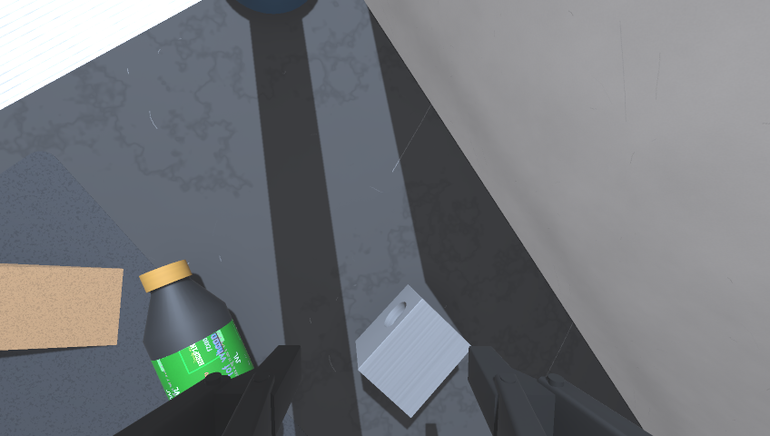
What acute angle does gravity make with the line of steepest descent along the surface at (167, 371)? 70°.
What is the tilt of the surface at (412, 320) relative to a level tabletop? 0°.
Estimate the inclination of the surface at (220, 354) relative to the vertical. 40°.
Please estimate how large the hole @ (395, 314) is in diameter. 2.6 cm.
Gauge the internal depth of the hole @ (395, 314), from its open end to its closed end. 0.8 cm.
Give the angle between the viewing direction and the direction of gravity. 8°.
